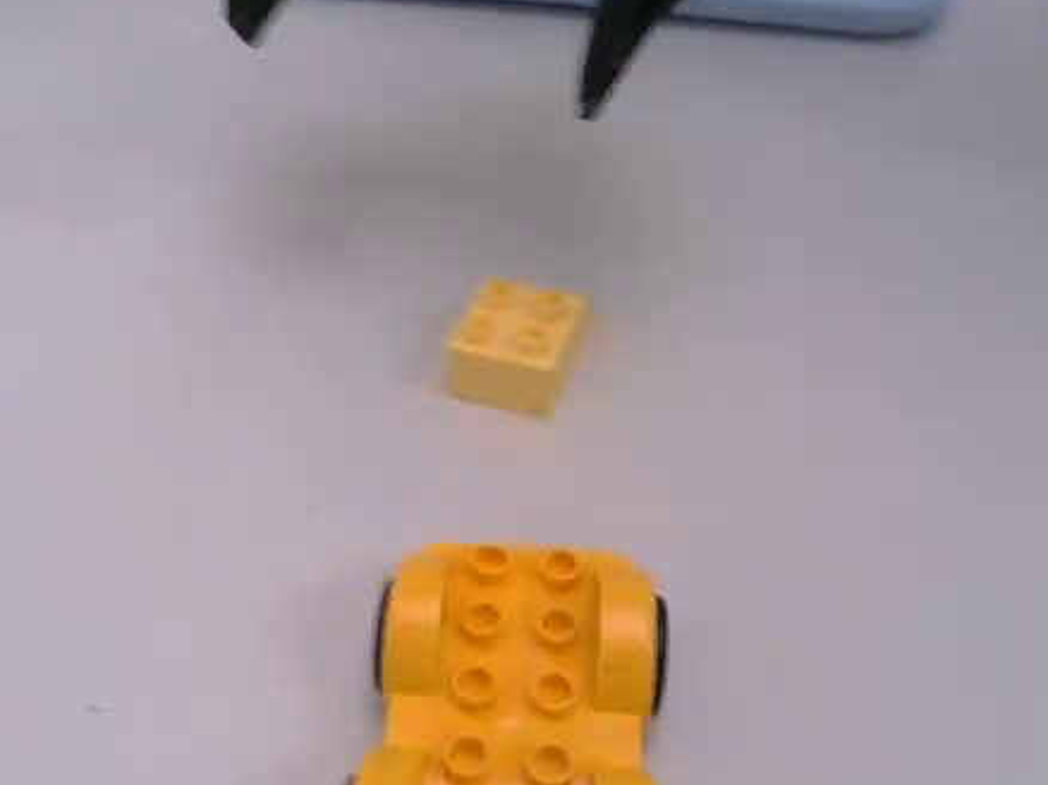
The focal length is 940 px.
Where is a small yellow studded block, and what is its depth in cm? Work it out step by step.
Position in the image: (513, 348)
Edges: (498, 407), (527, 289)
Apparent size = sqrt((527 - 498)**2 + (407 - 289)**2) = 122 px
Physical size ~ 3.6 cm
Distance from the camera = focal length * physical size / apparent size = 940 * 3.6 / 122 = 27.7 cm
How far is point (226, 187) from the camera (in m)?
0.366
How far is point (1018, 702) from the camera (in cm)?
20.8
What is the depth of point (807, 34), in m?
0.440
